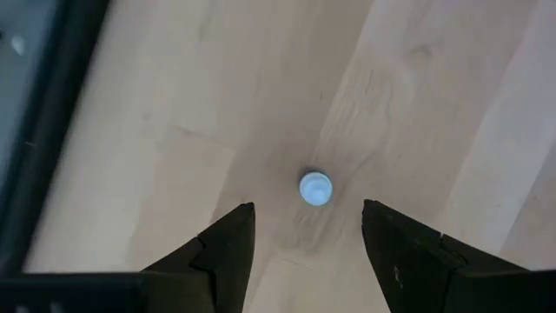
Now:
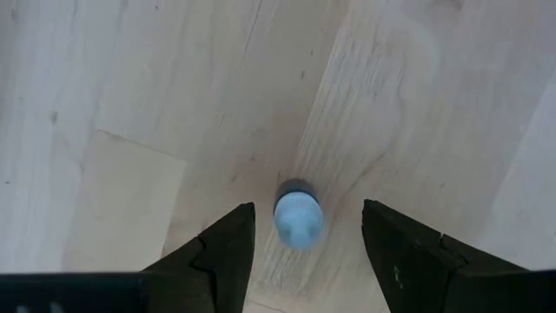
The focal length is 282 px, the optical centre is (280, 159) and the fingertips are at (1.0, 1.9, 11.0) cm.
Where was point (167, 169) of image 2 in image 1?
[220, 155]
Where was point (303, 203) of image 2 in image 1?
[319, 180]
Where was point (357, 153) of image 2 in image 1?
[356, 151]
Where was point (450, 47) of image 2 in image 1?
[423, 83]
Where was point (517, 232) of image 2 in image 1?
[466, 212]
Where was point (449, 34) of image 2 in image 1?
[423, 75]
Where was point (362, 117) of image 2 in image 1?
[361, 127]
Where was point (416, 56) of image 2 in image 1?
[399, 88]
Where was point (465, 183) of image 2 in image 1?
[429, 174]
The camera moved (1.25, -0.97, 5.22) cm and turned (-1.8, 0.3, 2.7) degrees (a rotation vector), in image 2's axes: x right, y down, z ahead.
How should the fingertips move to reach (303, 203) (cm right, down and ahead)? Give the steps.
Same point in image 1: (319, 180)
Lens distortion: small
Corrected for the turn = (319, 180) rotated by (1.8, -0.3, -2.7) degrees = (318, 169)
Shift in y = 169 - 203 = -34 px
Pixels from centre = 169 - 159 = 10 px
Depth = (focal length * move down - pixels from centre * move ahead) / shift = (282 * (-0.97) - 10 * 5.22) / (-34) = (-273.54 - 52.2) / (-34) = -325.74 / (-34) = 9.6 cm
Right of the camera = (x - centre x) * depth / focal length = (303 - 280) * 9.6 / 282 = 0.8 cm
Down from the camera = (y - centre y) * depth / focal length = (203 - 159) * 9.6 / 282 = 1.5 cm
From the fingertips = (right, down, depth) - fingertips = (0.8, 1.5, 9.6) - (1.0, 1.9, 11.0) = (-0.2, -0.4, -1.4) cm
Would closing now pinch that exact spot? yes
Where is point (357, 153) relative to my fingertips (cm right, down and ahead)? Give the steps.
Same point in image 1: (356, 151)
Lens distortion: small
Corrected for the turn = (356, 151) rotated by (1.8, -0.3, -2.7) degrees = (354, 139)
Shift in y = 139 - 153 = -14 px
Pixels from centre = 139 - 159 = -20 px
Depth = (focal length * move down - pixels from centre * move ahead) / shift = (282 * (-0.97) - (-20) * 5.22) / (-14) = (-273.54 - (-104.4)) / (-14) = -169.14 / (-14) = 12.1 cm
Right of the camera = (x - centre x) * depth / focal length = (357 - 280) * 12.1 / 282 = 3.3 cm
Down from the camera = (y - centre y) * depth / focal length = (153 - 159) * 12.1 / 282 = -0.3 cm
From the fingertips = (right, down, depth) - fingertips = (3.3, -0.3, 12.1) - (1.0, 1.9, 11.0) = (2.3, -2.2, 1.1) cm
Would closing now pinch that exact spot? no
